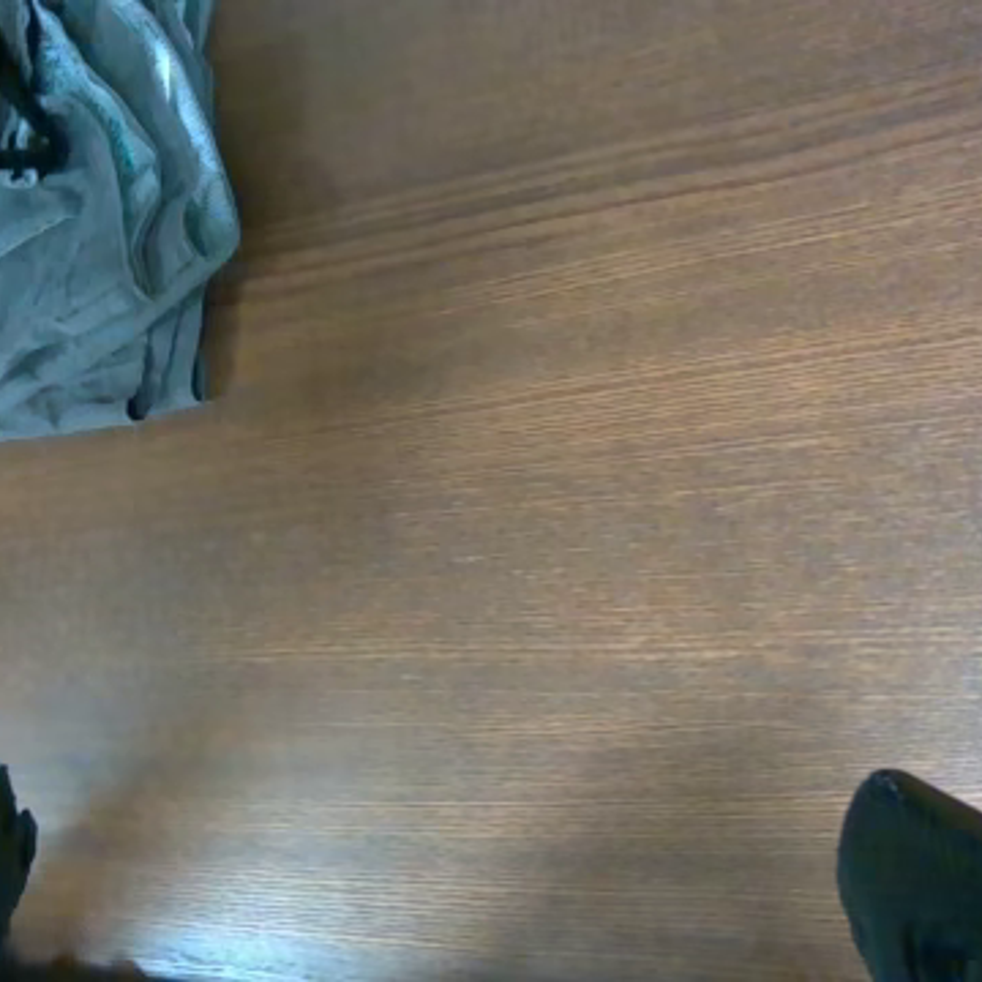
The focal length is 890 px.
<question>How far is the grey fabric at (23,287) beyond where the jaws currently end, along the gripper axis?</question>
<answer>37.6 cm.</answer>
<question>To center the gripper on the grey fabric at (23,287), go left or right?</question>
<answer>Left.</answer>
